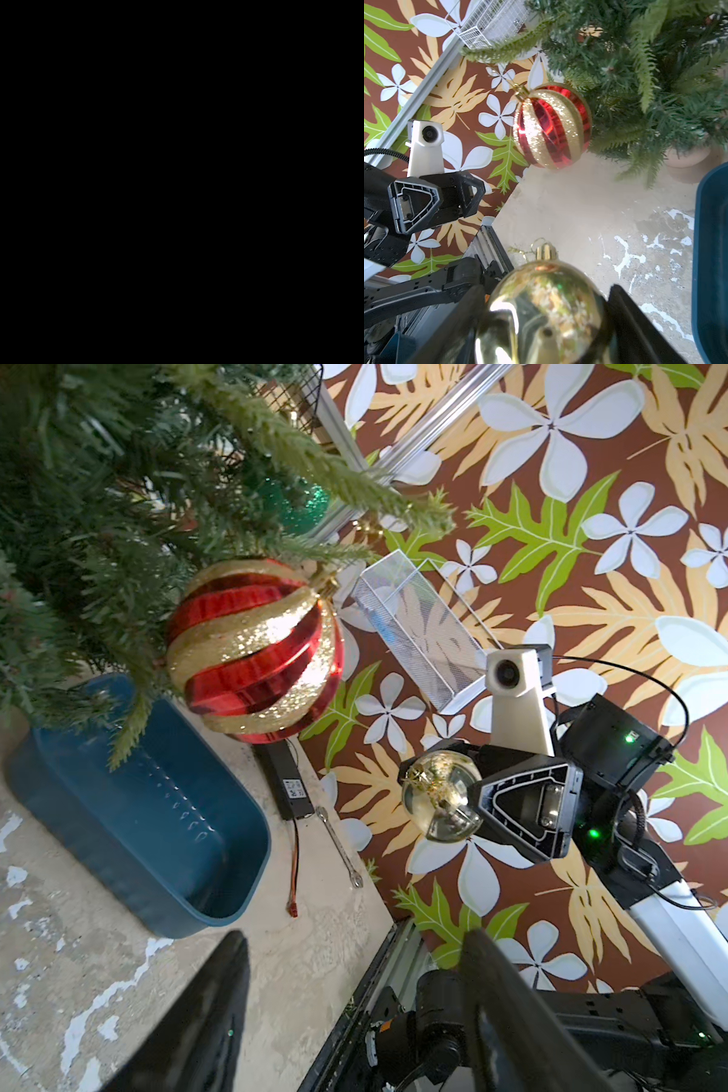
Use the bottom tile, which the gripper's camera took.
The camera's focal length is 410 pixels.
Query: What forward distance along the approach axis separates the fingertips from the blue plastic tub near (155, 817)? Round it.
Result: 11 in ahead.
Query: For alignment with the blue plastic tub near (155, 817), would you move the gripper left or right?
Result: Left, as far as I can tell.
